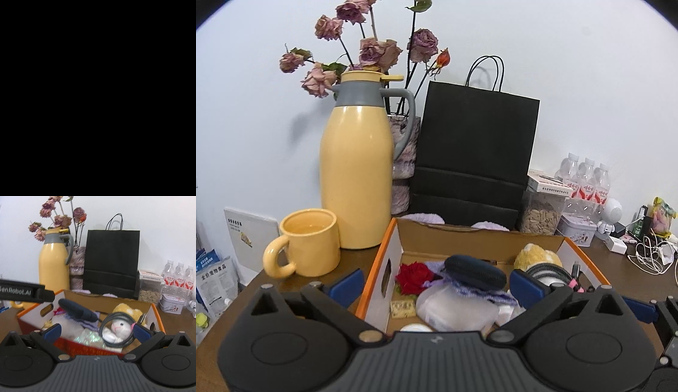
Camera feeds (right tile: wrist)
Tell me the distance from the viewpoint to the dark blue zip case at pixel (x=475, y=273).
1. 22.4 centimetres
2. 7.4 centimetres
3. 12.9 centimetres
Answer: 1
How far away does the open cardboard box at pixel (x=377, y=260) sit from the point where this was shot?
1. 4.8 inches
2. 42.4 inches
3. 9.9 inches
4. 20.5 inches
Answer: 3
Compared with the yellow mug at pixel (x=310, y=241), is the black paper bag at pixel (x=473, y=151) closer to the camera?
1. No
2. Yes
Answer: 1
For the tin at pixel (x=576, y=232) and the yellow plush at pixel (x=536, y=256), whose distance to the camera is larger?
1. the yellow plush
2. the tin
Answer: 2
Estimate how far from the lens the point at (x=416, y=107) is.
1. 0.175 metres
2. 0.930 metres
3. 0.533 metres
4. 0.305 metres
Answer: 3
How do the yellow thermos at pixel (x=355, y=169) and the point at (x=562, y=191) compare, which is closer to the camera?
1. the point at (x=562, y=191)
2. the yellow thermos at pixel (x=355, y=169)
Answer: 2
